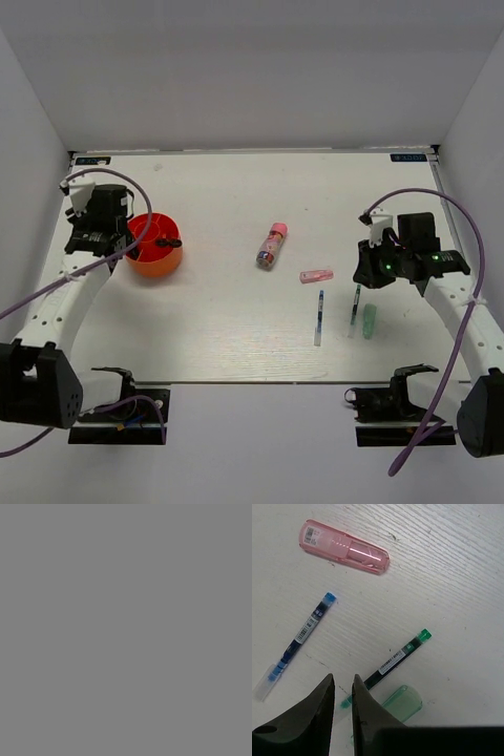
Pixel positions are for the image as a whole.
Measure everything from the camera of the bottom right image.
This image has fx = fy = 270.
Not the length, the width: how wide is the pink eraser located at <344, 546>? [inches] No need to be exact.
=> Best guess: 1 inch.
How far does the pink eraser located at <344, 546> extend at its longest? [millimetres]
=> close to 86 millimetres
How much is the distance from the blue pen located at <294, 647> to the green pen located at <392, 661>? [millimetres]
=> Somewhere around 99 millimetres.
